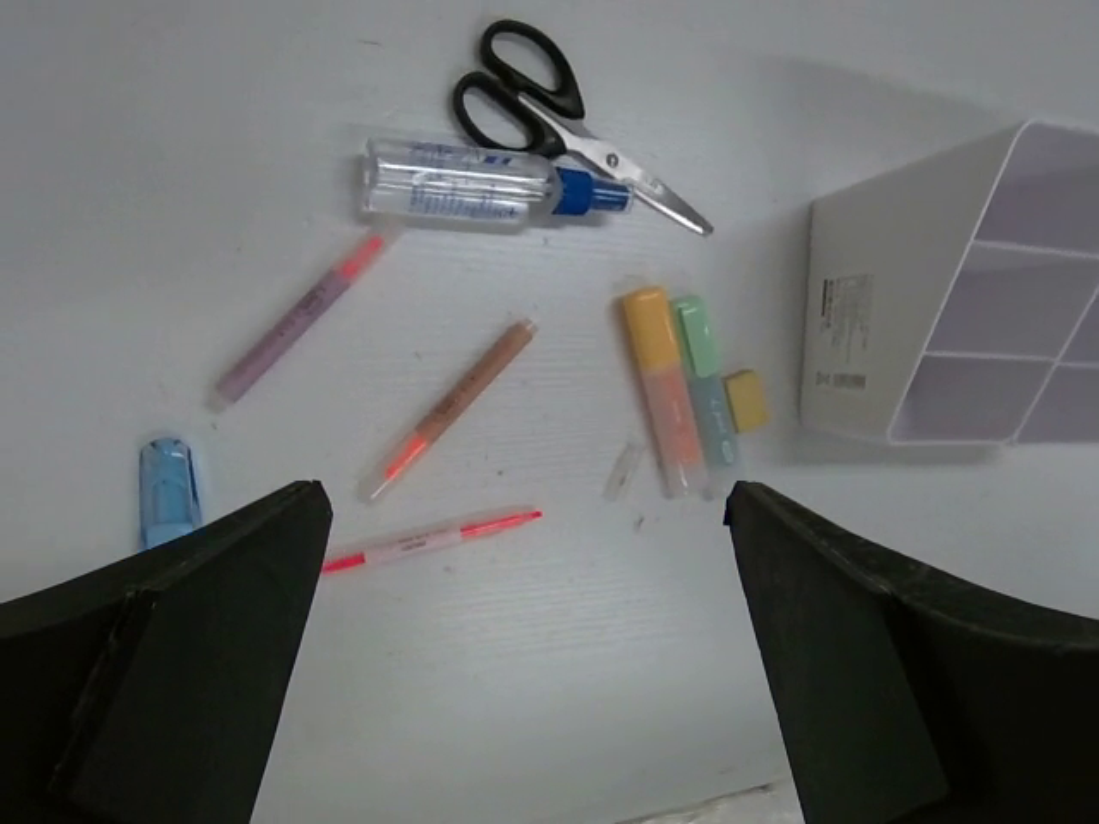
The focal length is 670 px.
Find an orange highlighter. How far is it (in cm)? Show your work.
Pixel: (646, 309)
Edge pixels: (642, 289), (688, 493)
Span in the image = sqrt((688 - 642)**2 + (493 - 289)**2) = 209 px
True span ~ 11.8 cm
Depth = focal length * true span / span in the image = 670 * 11.8 / 209 = 37.8 cm
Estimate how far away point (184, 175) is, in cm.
28.9
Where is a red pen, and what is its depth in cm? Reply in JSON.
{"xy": [459, 531], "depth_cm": 33.9}
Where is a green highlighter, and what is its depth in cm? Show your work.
Pixel: (692, 321)
Edge pixels: (686, 298), (724, 467)
Span in the image = sqrt((724 - 686)**2 + (467 - 298)**2) = 173 px
True span ~ 9.9 cm
Depth = focal length * true span / span in the image = 670 * 9.9 / 173 = 38.3 cm
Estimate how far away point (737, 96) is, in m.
0.38
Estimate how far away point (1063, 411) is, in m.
0.43
